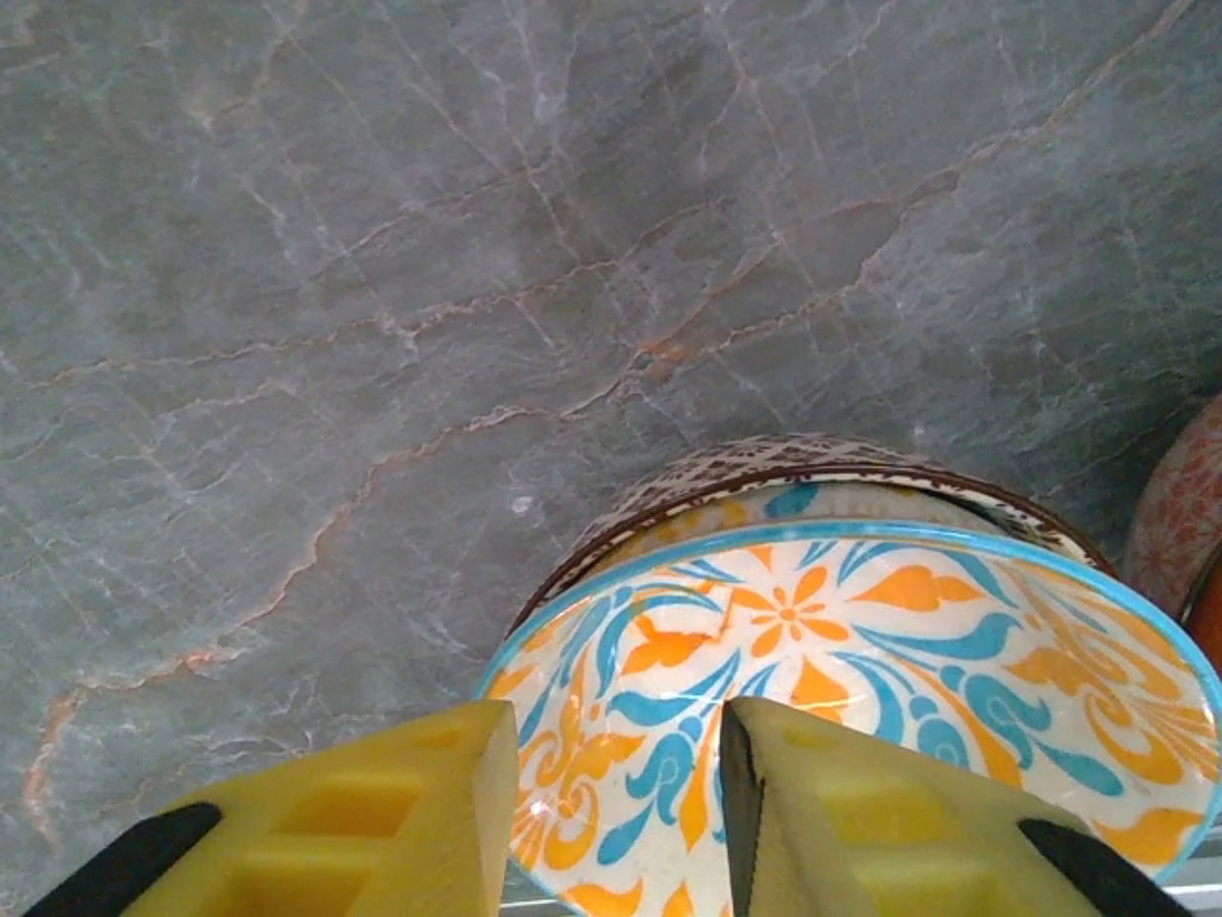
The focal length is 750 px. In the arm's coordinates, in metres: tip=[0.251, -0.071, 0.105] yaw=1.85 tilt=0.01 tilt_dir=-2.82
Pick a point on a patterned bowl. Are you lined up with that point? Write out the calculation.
Patterned bowl: pixel (982, 650)
Going straight down, the gripper lands at: (613, 435)
Gap right in the picture ≈ 0.075 m
Gap up in the picture ≈ -0.030 m
Picture right, in the arm's axes = (cos(yaw), sin(yaw)) = (cos(1.85), sin(1.85)) = (-0.276, 0.961)
Picture up, in the arm's axes = (-sin(yaw), cos(yaw)) = (-0.961, -0.276)
Move = gap right × picture right + gap up × picture up = 0.075 × (-0.276, 0.961) + (-0.030) × (-0.961, -0.276) = (0.008, 0.080) m
Target = tip + move = (0.251, -0.071) + (0.008, 0.080) = (0.259, 0.009) m
Distance to move = √(0.008² + 0.080²) = 0.080 m
Lined up (within 0.02 m)? 0.080 ≥ 0.02, so no
